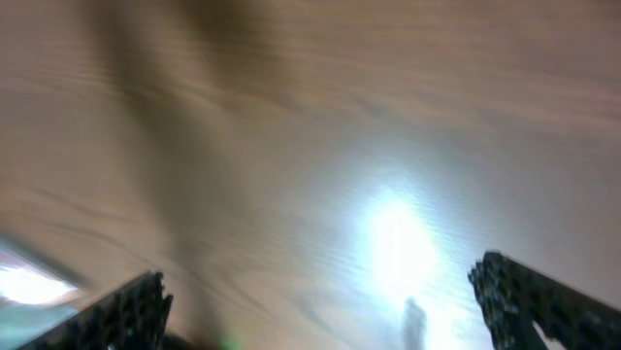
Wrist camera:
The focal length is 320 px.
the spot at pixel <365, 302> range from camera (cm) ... 32
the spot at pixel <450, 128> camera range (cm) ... 24
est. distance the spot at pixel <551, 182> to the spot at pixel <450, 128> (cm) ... 8
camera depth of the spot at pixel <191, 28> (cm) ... 33
